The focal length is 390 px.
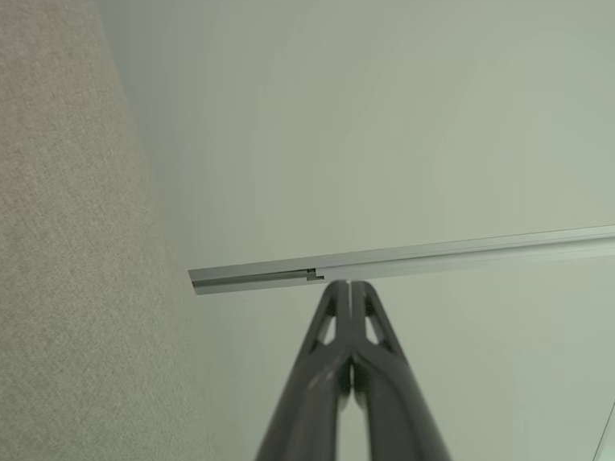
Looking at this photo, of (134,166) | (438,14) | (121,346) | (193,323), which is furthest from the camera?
(438,14)

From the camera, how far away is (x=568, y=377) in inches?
35.47

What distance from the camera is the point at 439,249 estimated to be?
30.01 inches

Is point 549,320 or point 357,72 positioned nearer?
point 357,72

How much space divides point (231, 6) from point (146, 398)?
529 millimetres

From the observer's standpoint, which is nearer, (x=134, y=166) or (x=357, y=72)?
(x=134, y=166)

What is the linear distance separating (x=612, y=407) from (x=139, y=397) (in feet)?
3.98

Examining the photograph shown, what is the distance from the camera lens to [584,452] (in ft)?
3.40

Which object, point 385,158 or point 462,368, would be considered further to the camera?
point 462,368

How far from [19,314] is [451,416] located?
1023 mm

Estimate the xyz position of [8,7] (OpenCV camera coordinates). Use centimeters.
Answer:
(-16.6, -12.4, 24.2)

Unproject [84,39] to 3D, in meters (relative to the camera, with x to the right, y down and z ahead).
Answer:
(-0.168, -0.144, 0.328)

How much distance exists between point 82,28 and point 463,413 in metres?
1.07

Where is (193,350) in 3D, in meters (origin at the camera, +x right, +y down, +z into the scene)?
(-0.120, 0.128, 0.426)

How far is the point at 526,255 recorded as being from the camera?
2.457 feet

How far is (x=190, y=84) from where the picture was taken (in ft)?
2.10

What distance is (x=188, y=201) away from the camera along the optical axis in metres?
0.73

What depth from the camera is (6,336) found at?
197 millimetres

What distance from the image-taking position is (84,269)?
266mm

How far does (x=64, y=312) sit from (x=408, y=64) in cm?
56.7

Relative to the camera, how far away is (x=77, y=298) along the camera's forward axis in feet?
0.83

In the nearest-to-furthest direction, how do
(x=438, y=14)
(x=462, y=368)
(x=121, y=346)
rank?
(x=121, y=346) → (x=438, y=14) → (x=462, y=368)

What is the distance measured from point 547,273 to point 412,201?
34.5cm
